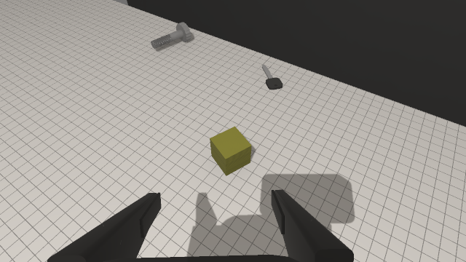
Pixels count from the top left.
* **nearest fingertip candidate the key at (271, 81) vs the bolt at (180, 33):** the key
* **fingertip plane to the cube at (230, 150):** 9.6 centimetres
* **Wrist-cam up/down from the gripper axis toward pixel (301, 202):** down
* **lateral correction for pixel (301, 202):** right
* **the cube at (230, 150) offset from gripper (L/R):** 0.8 centimetres to the right
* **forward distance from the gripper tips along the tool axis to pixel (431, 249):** 5.2 centimetres
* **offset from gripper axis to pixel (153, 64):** 10.4 centimetres to the left, then 9.7 centimetres up
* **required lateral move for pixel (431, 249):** right
